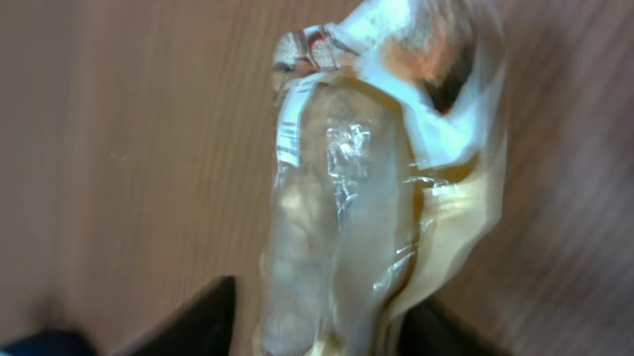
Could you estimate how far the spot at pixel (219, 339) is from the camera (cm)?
Roughly 8.3 cm.
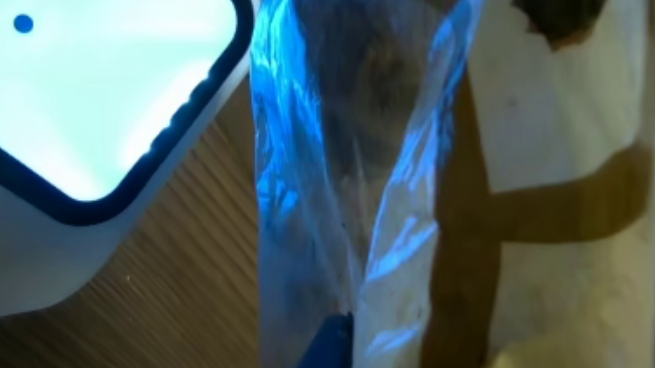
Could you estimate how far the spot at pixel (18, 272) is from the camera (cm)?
Roughly 15.2 cm.
